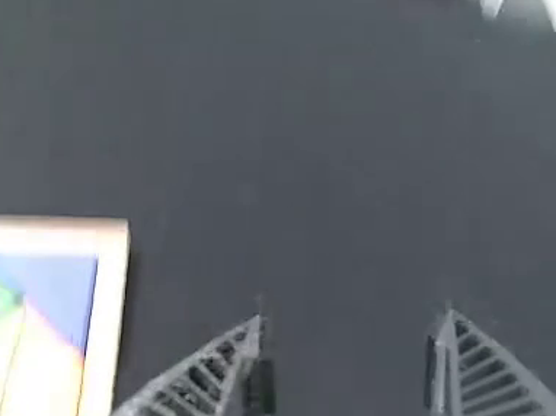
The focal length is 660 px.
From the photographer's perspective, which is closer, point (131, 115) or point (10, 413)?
point (10, 413)

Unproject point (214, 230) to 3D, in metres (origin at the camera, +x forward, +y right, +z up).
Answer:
(0.288, -0.027, -0.010)

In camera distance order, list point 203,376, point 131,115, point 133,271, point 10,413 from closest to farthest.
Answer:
point 203,376
point 10,413
point 133,271
point 131,115

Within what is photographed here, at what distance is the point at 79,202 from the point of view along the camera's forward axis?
289 millimetres

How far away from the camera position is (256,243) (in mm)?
286

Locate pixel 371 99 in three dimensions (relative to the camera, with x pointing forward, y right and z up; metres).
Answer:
(0.352, 0.050, 0.058)

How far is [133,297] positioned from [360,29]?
0.700 feet

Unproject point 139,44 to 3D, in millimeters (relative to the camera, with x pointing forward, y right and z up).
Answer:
(355, -73, 86)

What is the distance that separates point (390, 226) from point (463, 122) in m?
0.087

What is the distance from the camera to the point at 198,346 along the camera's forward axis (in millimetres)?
255

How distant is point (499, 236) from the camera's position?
306mm

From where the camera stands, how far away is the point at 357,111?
1.132 feet

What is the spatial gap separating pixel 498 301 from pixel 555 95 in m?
0.154

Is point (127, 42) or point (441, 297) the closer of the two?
point (441, 297)

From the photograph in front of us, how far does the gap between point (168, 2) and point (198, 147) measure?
0.112 meters

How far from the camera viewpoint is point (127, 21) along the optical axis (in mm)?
367

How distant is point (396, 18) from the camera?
398 mm

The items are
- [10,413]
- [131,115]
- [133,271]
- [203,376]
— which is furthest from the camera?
[131,115]

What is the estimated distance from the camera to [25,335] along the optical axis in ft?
0.803

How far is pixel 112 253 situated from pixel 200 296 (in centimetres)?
3.9

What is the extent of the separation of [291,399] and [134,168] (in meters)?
0.127

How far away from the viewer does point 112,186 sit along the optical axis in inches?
11.66

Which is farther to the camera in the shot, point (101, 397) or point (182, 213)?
point (182, 213)
